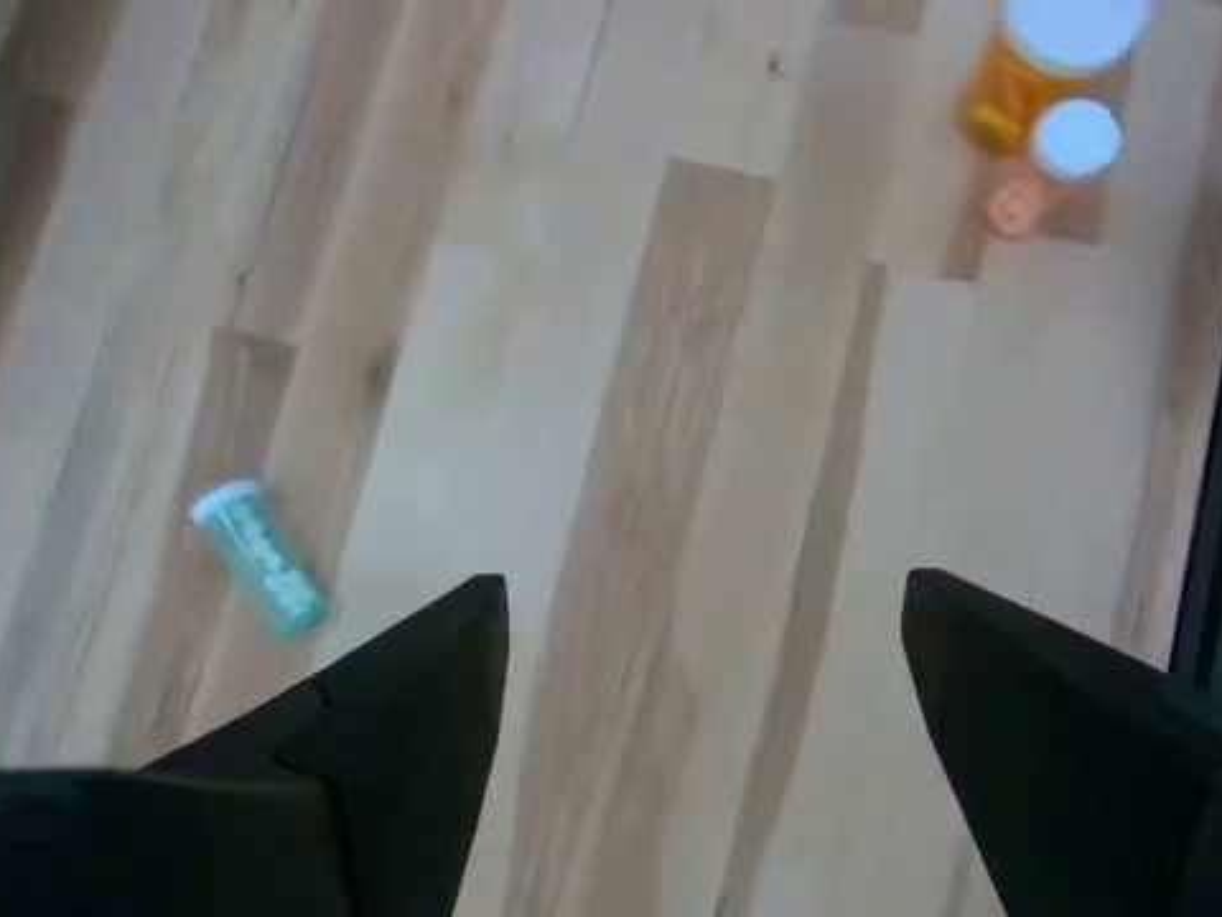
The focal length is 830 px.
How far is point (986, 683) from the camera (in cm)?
8.5
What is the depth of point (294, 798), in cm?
5.4
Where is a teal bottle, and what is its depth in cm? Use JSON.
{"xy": [263, 554], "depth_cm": 32.5}
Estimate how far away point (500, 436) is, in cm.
33.8
